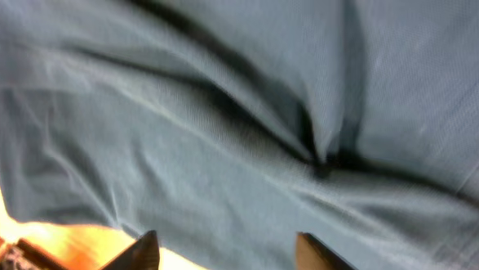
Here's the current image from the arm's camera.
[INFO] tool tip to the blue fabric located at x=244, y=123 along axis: 4.4 inches.
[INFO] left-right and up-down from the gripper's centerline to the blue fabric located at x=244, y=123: Right by 0.3 inches, up by 0.2 inches.
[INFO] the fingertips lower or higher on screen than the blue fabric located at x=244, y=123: Lower.
